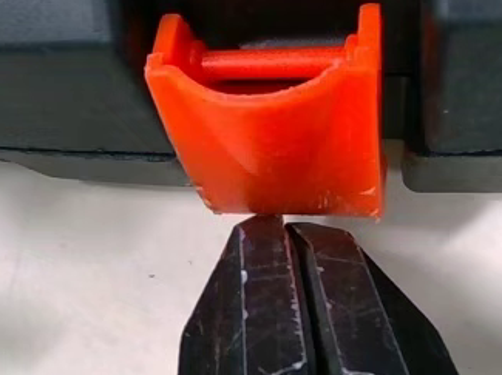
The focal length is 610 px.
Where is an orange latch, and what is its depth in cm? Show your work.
Position in the image: (274, 131)
Edge pixels: (159, 115), (379, 110)
Span in pixels = sqrt((379 - 159)^2 + (115 - 110)^2) = 220 px
Real span: about 2.7 cm
Distance = focal length * real span / span in pixels = 610 * 2.7 / 220 = 7.5 cm
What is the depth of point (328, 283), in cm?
8.3
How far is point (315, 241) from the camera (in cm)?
10.0
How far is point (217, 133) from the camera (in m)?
0.077
